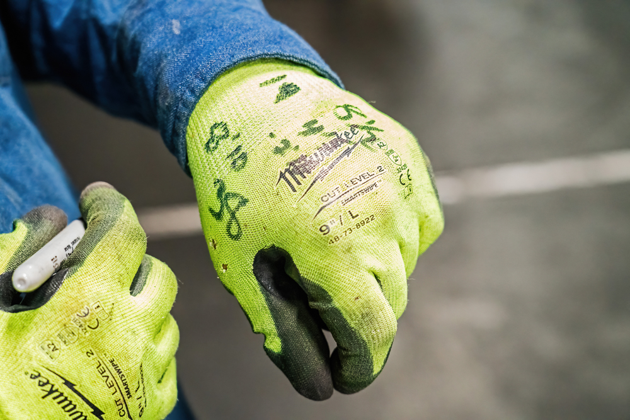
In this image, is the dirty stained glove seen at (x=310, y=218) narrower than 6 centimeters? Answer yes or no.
No.
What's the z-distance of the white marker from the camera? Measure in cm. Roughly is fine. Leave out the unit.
27
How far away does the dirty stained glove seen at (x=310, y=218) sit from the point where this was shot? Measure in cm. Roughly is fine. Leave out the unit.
28
